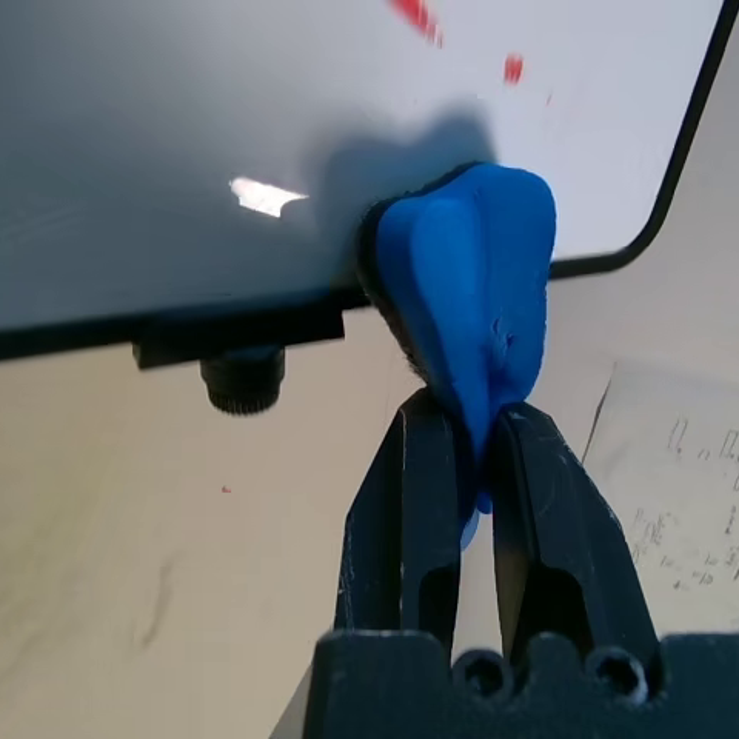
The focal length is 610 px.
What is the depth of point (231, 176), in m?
0.096
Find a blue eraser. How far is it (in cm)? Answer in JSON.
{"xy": [464, 247], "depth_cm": 10.3}
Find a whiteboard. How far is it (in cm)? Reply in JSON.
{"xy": [114, 134], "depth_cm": 8.4}
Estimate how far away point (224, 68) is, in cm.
8.8
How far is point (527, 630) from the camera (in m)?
0.086
